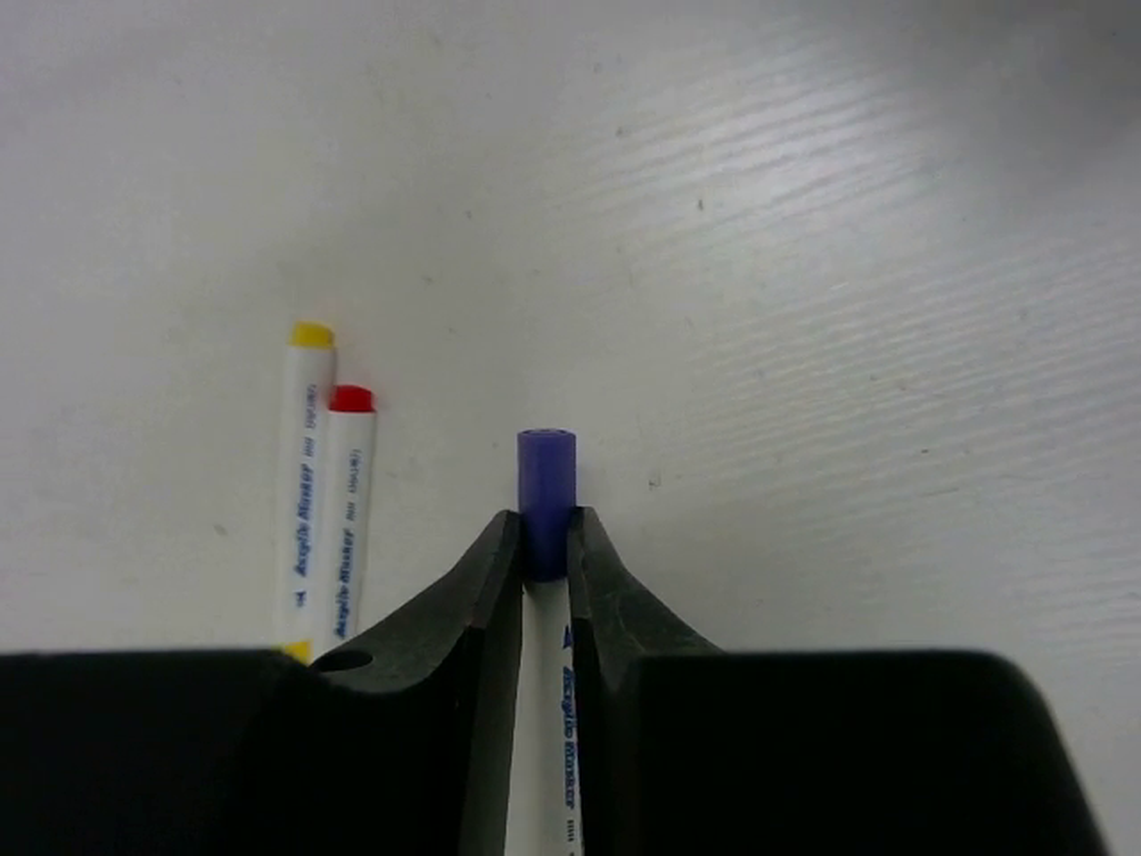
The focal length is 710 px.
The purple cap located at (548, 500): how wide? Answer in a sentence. Measured across, the purple cap located at (548, 500) comes to 1.2 cm.
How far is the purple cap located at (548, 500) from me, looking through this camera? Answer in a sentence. The depth of the purple cap located at (548, 500) is 15.0 cm.
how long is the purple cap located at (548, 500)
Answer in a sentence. Tip to tip, the purple cap located at (548, 500) measures about 3.2 cm.
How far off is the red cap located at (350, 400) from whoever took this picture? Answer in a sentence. Along the camera's viewing axis, the red cap located at (350, 400) is 19.7 cm out.
